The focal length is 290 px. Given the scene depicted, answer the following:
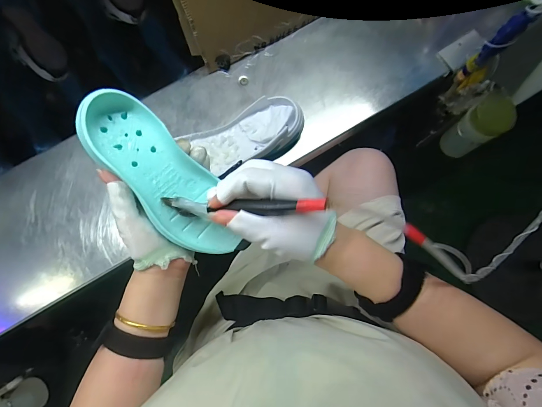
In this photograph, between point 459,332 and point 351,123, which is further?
point 351,123

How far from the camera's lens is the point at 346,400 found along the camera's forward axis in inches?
6.83

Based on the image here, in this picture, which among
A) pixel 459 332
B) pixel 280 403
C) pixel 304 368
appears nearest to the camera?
pixel 280 403

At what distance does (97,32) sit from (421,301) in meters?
0.70

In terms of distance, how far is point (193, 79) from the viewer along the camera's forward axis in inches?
20.45

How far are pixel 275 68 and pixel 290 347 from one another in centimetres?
45.8

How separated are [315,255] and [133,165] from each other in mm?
194

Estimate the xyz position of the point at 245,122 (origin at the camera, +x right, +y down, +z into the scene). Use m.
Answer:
(-0.041, -0.132, 0.475)

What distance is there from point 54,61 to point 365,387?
0.67 meters

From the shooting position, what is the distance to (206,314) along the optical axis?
0.45m

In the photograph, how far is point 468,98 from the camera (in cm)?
55.4

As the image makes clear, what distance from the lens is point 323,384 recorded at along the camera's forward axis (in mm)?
189

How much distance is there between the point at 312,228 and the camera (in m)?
0.24

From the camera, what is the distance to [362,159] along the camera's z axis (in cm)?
51.1

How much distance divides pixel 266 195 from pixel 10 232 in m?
0.48

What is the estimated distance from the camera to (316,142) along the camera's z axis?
0.50m

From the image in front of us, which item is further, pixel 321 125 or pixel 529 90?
pixel 529 90

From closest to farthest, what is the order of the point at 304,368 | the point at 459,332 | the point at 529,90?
the point at 304,368 < the point at 459,332 < the point at 529,90

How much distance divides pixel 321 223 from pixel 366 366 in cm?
10.9

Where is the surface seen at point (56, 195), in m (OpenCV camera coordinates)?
(-0.351, -0.012, 0.474)

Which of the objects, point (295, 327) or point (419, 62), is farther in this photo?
point (419, 62)

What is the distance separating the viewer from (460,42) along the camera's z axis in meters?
0.52

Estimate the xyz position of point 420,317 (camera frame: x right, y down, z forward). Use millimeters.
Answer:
(132, 100, 250)
